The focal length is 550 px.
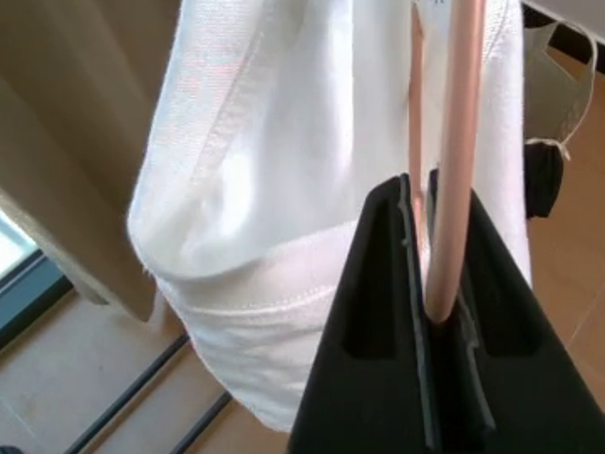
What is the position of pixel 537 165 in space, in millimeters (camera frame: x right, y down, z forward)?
(449, -119, 992)

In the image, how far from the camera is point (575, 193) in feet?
4.571

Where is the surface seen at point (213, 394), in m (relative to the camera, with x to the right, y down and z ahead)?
(-0.183, 0.356, 1.196)

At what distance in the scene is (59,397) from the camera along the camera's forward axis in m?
1.235

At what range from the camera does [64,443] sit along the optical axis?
1183mm

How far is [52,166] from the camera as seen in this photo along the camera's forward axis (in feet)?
2.937

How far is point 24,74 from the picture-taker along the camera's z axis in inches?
30.64

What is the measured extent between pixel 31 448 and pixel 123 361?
0.231 metres

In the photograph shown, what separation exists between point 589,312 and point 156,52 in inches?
42.51

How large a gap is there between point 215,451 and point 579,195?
1096 millimetres

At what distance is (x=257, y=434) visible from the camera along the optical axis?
44.96 inches

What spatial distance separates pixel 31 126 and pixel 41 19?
166 millimetres

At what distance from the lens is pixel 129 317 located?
51.65 inches

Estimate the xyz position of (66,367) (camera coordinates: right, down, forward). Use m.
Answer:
(-0.507, 0.306, 1.266)

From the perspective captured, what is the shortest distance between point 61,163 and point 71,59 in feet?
0.601

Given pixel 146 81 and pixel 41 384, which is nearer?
pixel 146 81

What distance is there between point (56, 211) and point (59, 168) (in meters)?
0.069

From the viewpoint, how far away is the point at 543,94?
1.222 m

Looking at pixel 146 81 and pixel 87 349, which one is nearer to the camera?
pixel 146 81

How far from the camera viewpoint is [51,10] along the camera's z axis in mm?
728
